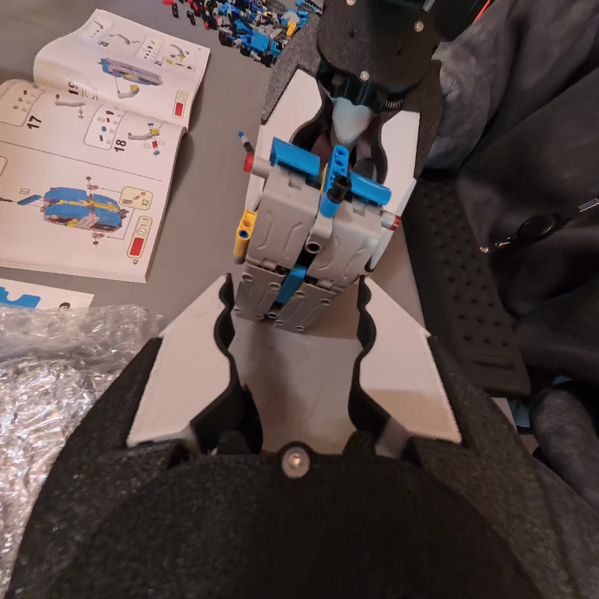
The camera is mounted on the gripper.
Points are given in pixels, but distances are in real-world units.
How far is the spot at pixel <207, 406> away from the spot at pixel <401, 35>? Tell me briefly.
~8.8 inches
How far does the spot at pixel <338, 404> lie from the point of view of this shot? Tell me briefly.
Around 7.4 inches.
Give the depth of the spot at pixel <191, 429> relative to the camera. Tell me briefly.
Depth: 2.4 inches.
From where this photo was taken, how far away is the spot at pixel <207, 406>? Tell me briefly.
Close to 2.6 inches.
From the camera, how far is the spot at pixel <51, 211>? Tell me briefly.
Maybe 7.0 inches.
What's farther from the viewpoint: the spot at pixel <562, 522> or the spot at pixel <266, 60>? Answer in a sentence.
It would be the spot at pixel <266, 60>.
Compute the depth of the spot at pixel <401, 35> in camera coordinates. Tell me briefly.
6.0 inches from the camera.
